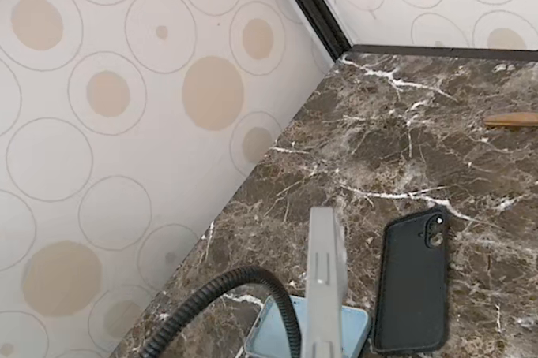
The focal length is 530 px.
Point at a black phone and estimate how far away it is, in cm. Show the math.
Pixel: (410, 326)
Endpoints: (378, 280), (447, 281)
Size in the image = sqrt((447 - 378)^2 + (281 - 280)^2) = 69 px
Physical size ≈ 7.1 cm
Depth = focal length * physical size / size in the image = 530 * 7.1 / 69 = 54.5 cm
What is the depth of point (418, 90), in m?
0.70
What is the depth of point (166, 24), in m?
0.75
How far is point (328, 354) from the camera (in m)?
0.11
